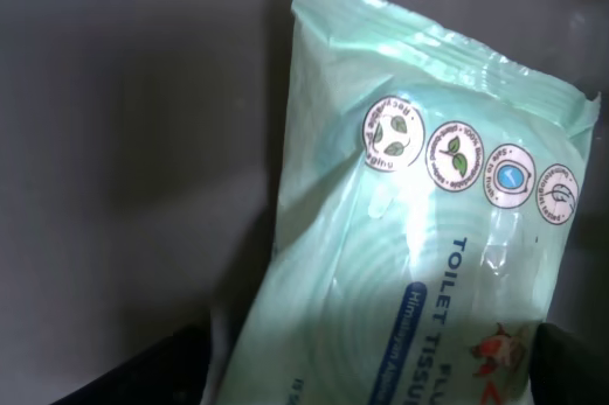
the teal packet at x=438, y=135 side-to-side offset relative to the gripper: Right: 0.016 m.
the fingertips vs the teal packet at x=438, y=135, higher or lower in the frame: Lower.
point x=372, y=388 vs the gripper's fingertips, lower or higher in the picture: Lower.
